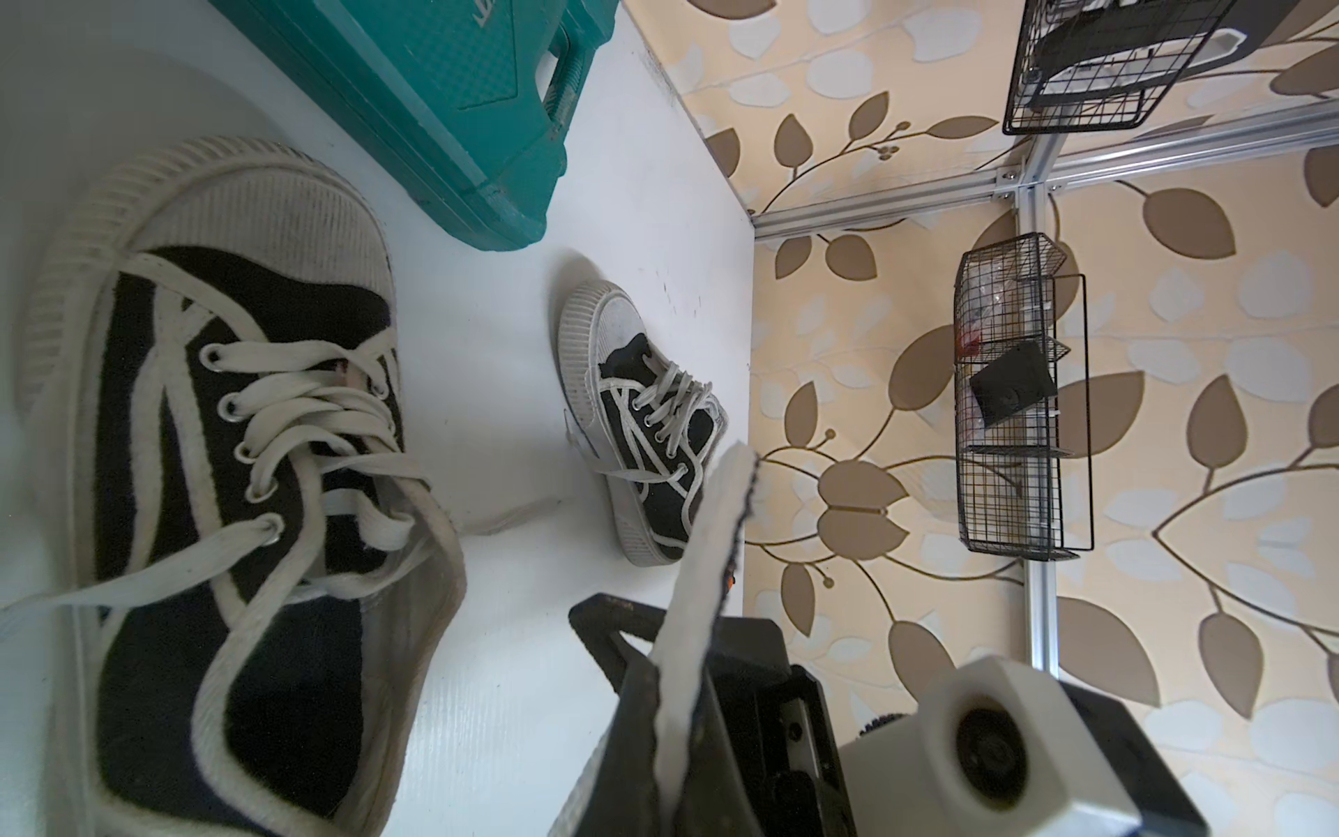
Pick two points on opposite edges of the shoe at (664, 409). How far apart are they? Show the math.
True span ≈ 10.4 cm
Endpoints: (587, 438), (710, 392)
Span in pixels = sqrt((710 - 587)^2 + (438 - 392)^2) = 131 px
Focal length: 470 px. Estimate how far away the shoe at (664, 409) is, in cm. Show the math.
Distance from the camera = focal length * true span / span in pixels = 470 * 10.4 / 131 = 37.3 cm
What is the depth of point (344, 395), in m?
0.162
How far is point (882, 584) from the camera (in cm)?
73.7
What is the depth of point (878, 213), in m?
0.767
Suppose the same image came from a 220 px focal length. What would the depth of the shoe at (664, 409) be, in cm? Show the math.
Distance from the camera = focal length * true span / span in pixels = 220 * 10.4 / 131 = 17.5 cm
